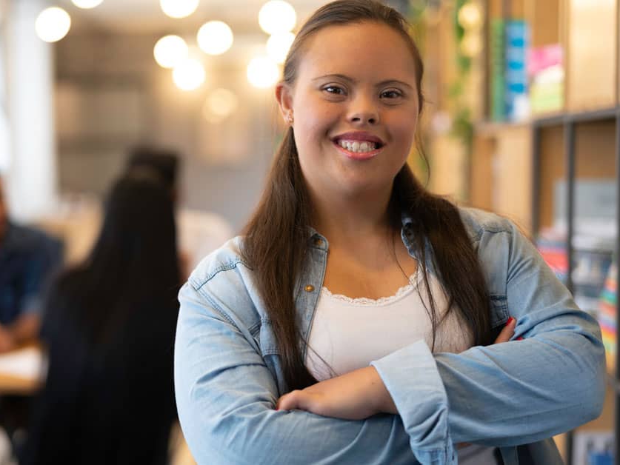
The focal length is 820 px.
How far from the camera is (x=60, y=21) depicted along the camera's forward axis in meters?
5.63

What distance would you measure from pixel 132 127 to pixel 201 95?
3.26 ft

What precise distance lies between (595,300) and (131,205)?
51.8 inches

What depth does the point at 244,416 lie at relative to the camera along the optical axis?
3.63ft

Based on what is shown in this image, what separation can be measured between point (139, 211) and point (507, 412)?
1.45 metres

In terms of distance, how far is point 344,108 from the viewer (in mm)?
1224

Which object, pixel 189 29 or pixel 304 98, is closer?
pixel 304 98

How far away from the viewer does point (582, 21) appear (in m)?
2.20

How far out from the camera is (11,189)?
329 inches

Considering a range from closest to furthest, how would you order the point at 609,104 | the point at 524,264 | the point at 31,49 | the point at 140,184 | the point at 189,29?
the point at 524,264 < the point at 609,104 < the point at 140,184 < the point at 31,49 < the point at 189,29

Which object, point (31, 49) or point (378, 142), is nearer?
point (378, 142)

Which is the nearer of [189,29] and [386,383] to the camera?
[386,383]

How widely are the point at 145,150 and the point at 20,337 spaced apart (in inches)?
42.1

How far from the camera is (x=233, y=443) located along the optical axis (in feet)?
3.65

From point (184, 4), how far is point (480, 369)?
396 cm

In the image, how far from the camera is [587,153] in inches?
100

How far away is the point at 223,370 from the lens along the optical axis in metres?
1.17

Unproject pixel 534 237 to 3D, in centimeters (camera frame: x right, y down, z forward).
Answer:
(73, 2, 270)

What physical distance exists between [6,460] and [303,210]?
285 cm

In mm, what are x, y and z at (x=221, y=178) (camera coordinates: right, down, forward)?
(-1160, -700, 10724)

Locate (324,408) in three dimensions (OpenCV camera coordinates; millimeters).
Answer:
(20, 238, 1115)

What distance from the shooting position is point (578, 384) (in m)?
1.17

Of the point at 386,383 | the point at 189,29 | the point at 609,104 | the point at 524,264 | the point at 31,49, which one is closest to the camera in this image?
the point at 386,383
